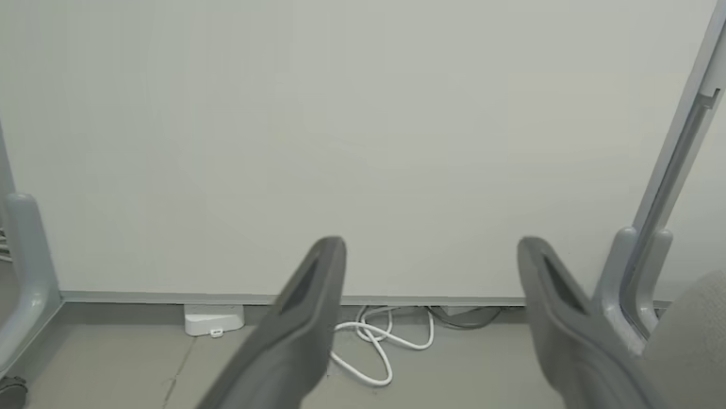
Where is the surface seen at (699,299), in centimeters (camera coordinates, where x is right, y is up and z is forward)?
(40.3, -11.5, 48.9)

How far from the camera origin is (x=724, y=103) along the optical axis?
0.652m

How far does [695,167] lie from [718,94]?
12.7cm

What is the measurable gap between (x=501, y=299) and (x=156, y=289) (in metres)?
0.572

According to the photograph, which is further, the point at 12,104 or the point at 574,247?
the point at 574,247

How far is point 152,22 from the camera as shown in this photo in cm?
60.6

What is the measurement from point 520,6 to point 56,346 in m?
0.846

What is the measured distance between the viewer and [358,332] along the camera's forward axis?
0.825m

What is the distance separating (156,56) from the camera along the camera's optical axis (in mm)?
623

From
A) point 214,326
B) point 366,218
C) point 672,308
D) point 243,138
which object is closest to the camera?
point 672,308

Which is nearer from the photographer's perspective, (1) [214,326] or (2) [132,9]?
(2) [132,9]

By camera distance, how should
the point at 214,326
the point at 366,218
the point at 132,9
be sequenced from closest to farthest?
the point at 132,9 → the point at 366,218 → the point at 214,326

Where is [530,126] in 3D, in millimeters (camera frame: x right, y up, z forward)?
(252, 119, 670)

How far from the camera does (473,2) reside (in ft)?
1.946

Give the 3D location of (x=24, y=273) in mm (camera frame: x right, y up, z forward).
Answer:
(-477, -99, 730)

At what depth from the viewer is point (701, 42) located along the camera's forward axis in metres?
0.614

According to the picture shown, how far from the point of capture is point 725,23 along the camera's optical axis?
60.6 centimetres

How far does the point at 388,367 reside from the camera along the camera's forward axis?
2.471 ft

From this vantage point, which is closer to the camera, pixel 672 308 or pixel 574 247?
pixel 672 308

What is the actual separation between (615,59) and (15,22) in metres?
0.770

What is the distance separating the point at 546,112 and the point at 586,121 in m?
0.070

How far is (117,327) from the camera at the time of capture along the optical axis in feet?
2.684

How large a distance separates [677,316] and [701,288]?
4.6cm
